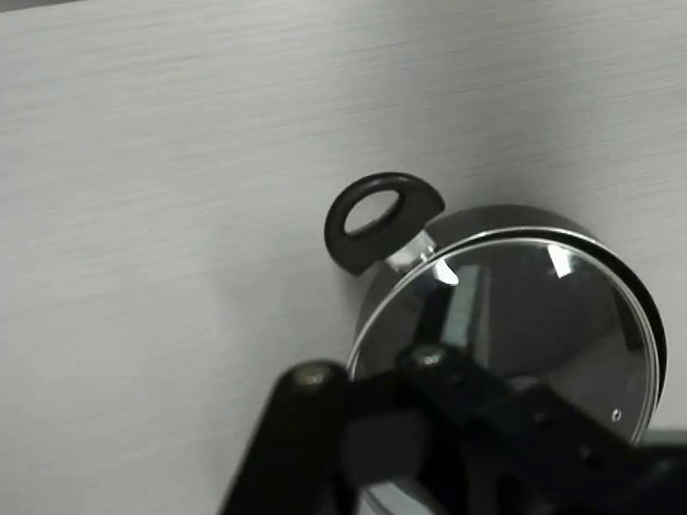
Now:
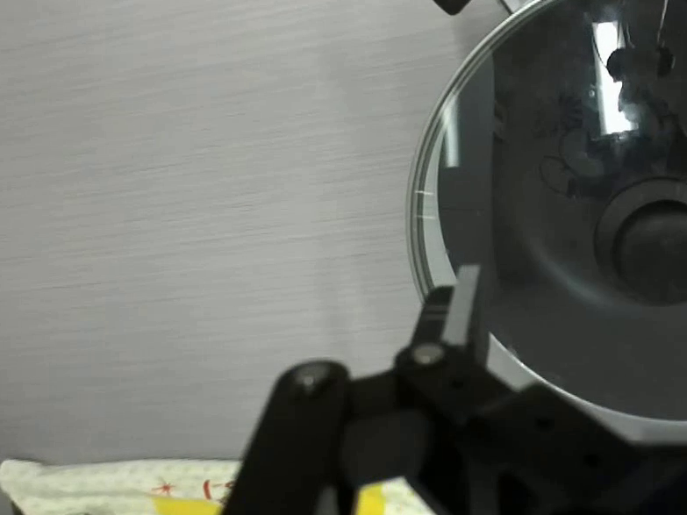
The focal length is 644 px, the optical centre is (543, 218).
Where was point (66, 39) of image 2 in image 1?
out of view
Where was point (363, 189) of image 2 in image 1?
[253, 377]
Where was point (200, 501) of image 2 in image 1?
out of view
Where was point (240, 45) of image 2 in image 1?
[127, 275]
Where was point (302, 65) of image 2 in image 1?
[191, 286]
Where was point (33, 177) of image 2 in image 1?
out of view
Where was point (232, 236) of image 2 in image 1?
[118, 439]
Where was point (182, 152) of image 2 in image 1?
[59, 373]
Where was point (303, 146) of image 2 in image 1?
[192, 352]
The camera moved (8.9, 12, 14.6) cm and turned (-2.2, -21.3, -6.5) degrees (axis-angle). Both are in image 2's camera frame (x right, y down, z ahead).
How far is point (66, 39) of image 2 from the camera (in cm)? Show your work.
In image 1: out of view, so can't triangulate
Depth by eye ≈ 47.5 cm
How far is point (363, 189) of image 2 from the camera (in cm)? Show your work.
In image 1: (253, 377)
Lens distortion: small
Without the rotation = (253, 377) rotated by (2.2, 21.3, 6.5) degrees = (498, 320)
Parallax in x = 498 − 363 = 135 px
Pixels from centre = 498 − 543 = -45 px
Depth = (focal length × move right − pixels from centre × move ahead) / parallax = (644 × 8.9 − (-45) × 14.6) / 135 = (5731.6 − (-657)) / 135 = 6388.6 / 135 = 47.3 cm
